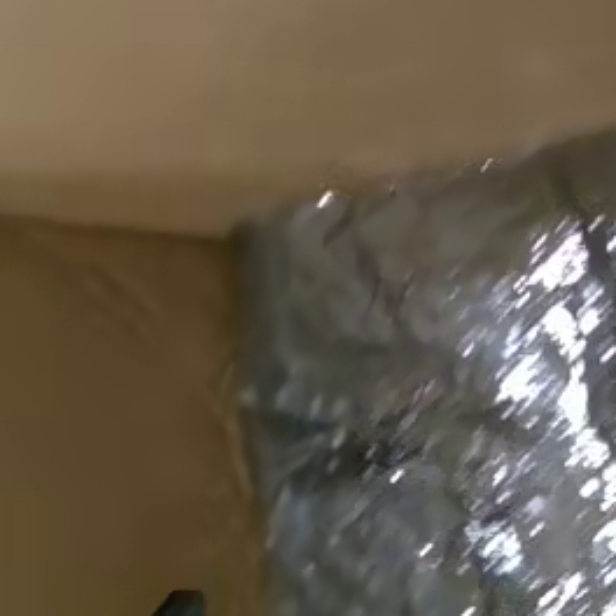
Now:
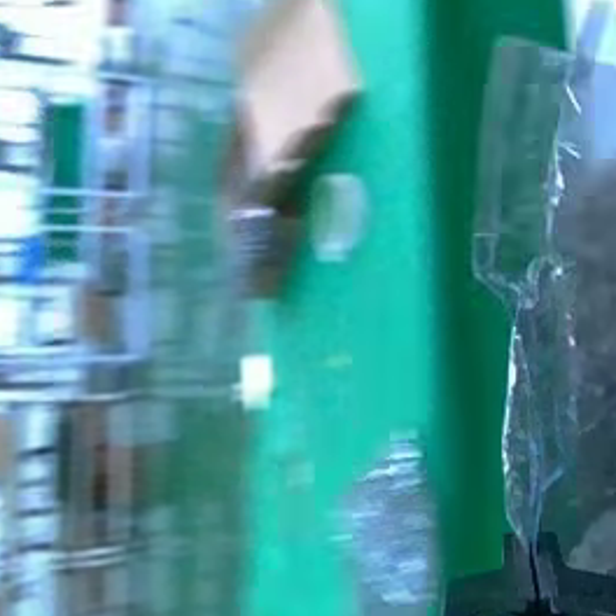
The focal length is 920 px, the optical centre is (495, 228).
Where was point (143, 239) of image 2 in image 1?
out of view
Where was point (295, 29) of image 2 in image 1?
out of view
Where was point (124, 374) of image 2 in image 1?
out of view
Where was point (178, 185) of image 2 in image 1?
out of view
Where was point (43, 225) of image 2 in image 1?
out of view
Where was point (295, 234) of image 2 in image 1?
out of view
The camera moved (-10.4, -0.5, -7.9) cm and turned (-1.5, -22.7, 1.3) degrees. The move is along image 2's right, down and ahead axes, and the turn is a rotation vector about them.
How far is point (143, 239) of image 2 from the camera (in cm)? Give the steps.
Match in image 1: out of view, so can't triangulate
Estimated depth ≈ 617.6 cm
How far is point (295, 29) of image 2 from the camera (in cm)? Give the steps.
Match in image 1: out of view, so can't triangulate
Estimated depth ≈ 115.3 cm
